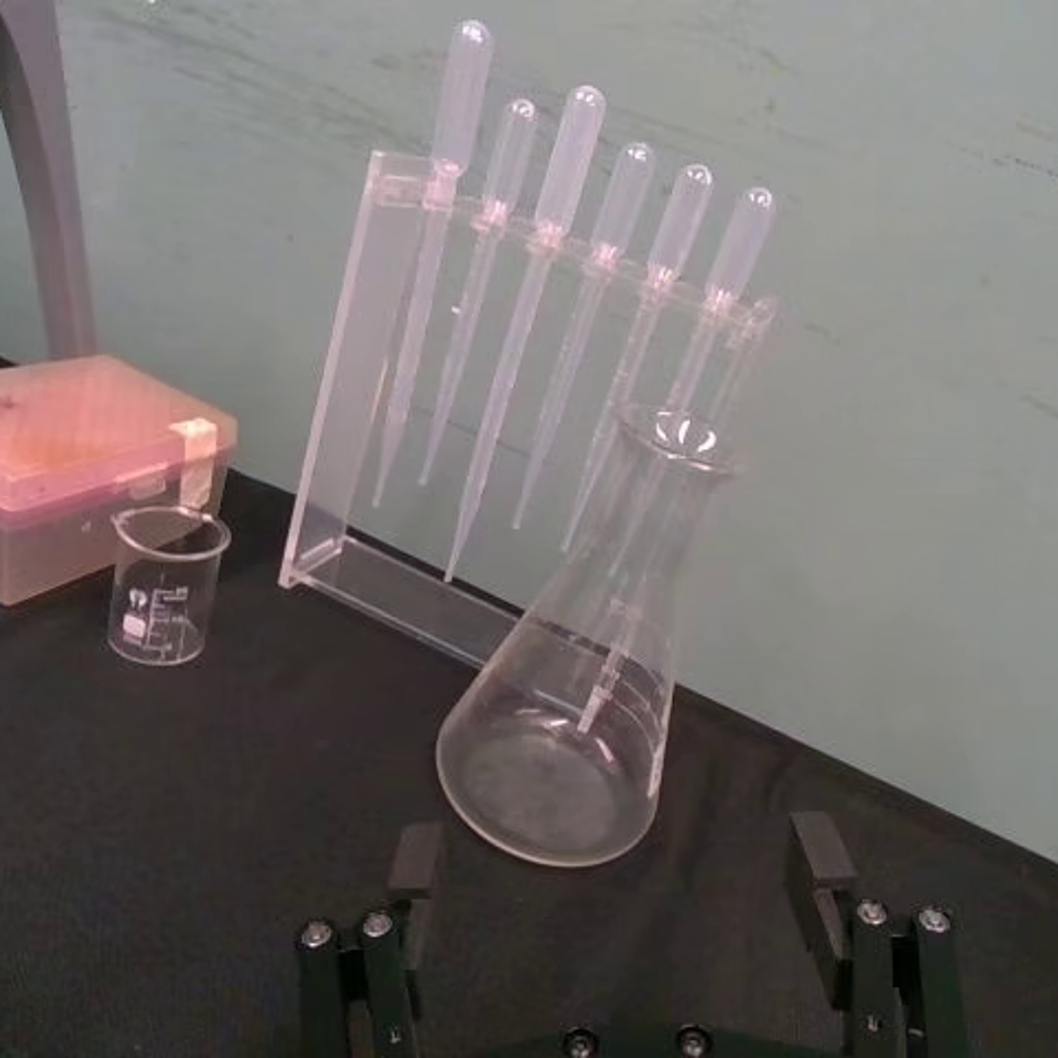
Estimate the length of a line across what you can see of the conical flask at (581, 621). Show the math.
Physical size ≈ 15.6 cm
Edge pixels: (528, 857), (630, 408)
Apparent size = sqrt((630 - 528)^2 + (857 - 408)^2) = 460 px
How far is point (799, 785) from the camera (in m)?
0.377
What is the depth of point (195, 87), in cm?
68.5
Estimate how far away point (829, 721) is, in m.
0.698
